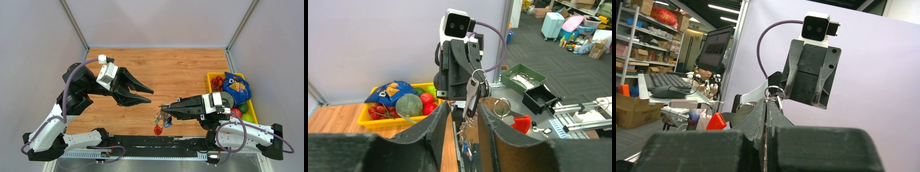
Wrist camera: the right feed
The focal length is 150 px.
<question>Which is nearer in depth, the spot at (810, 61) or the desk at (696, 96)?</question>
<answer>The spot at (810, 61) is closest.</answer>
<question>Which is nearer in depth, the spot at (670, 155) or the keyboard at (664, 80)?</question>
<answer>The spot at (670, 155) is closest.</answer>
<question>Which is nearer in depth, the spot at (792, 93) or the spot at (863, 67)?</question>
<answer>The spot at (792, 93) is closest.</answer>
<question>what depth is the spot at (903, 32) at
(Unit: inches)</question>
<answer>Its depth is about 27.1in.</answer>
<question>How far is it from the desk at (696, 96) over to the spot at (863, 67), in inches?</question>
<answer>About 29.4in.</answer>
